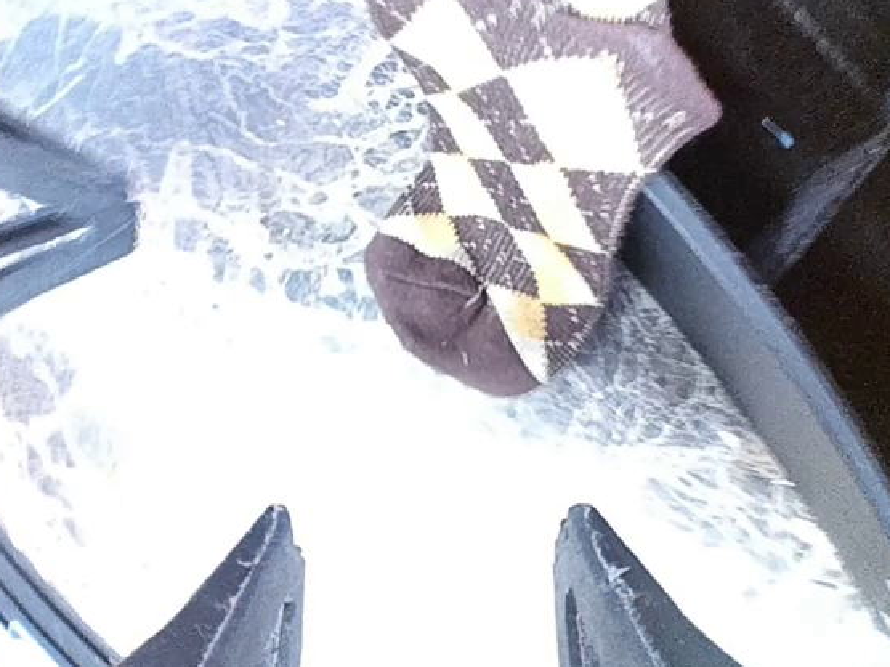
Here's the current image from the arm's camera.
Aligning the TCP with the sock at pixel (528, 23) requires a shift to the right.
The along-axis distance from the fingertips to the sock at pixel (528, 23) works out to 2.4 inches.
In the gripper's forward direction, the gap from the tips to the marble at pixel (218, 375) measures 4.5 inches.
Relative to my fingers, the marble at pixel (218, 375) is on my left.
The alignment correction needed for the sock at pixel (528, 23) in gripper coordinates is 0.9 inches right and 3.7 inches up.
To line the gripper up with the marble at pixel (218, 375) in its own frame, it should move 3.3 inches left and 1.2 inches down.
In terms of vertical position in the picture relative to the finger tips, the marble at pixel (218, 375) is further up.
